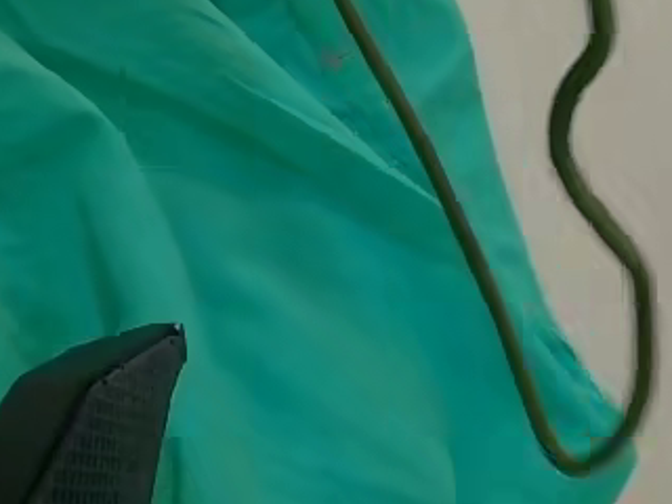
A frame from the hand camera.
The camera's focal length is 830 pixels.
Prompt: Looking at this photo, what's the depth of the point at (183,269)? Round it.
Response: 20 cm

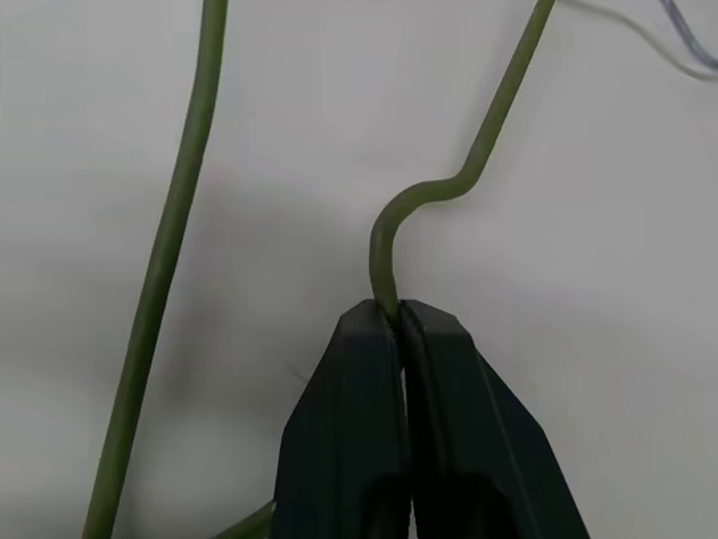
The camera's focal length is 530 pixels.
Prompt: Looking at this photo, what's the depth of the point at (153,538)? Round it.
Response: 8 cm

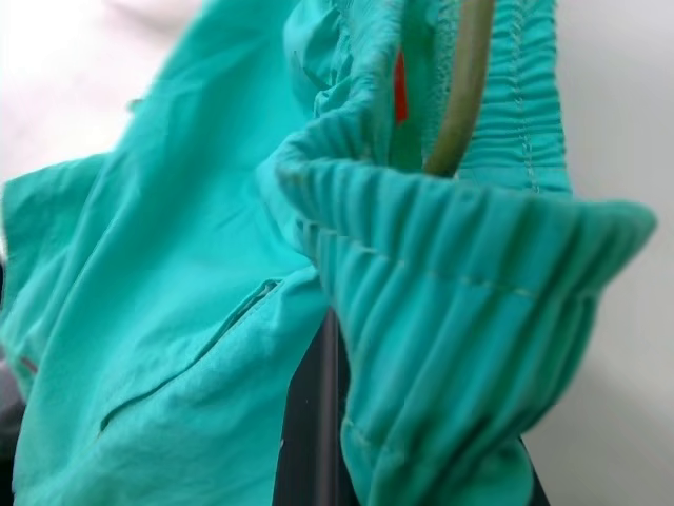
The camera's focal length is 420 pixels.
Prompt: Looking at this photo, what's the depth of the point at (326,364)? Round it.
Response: 7 cm

